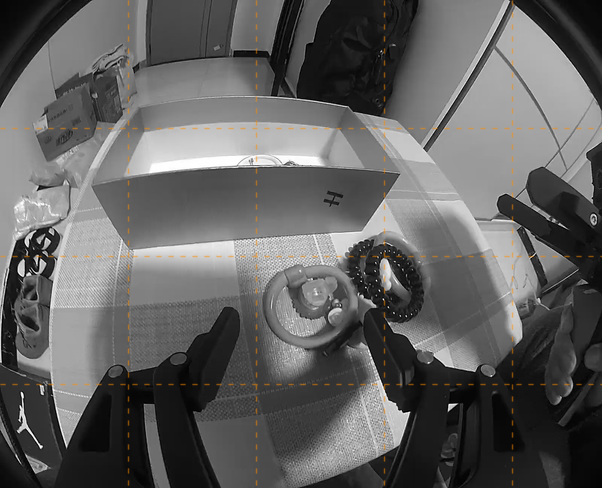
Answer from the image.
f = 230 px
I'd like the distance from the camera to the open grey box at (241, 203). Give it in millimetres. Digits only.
124
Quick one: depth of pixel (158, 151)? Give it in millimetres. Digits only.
163
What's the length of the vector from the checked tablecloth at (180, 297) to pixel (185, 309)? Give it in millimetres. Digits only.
8
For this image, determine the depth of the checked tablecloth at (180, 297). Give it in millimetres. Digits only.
126
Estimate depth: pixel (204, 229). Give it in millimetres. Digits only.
134
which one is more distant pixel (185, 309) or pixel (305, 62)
pixel (305, 62)
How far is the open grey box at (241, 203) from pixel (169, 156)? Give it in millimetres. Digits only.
114
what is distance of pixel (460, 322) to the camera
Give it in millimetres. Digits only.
157
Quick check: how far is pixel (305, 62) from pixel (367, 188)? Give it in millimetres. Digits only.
579
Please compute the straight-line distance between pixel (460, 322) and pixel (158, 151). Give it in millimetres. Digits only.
302
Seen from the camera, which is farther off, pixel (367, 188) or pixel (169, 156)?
pixel (169, 156)
